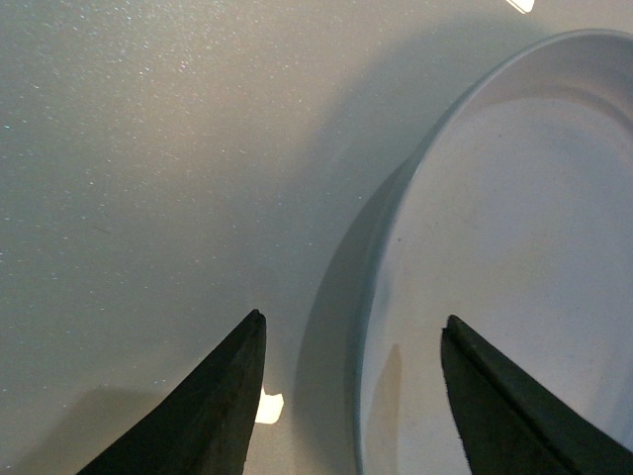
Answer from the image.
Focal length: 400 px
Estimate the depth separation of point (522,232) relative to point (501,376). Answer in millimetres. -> 63
